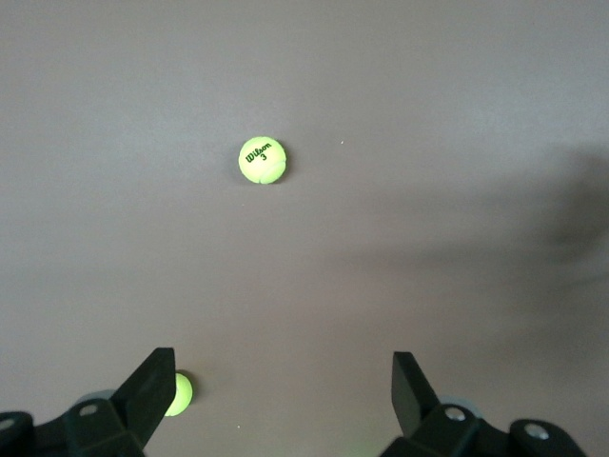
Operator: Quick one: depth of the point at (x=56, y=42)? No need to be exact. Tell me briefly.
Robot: Looks like 551 millimetres.
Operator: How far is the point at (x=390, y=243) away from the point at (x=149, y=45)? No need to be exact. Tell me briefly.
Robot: ~478 millimetres
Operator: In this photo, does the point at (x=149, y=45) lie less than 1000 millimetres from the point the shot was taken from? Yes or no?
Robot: Yes
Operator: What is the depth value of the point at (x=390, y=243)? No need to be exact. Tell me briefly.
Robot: Roughly 595 millimetres.
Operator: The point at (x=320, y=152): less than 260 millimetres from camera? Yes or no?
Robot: No
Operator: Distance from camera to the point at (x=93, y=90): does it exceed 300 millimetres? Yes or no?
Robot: Yes
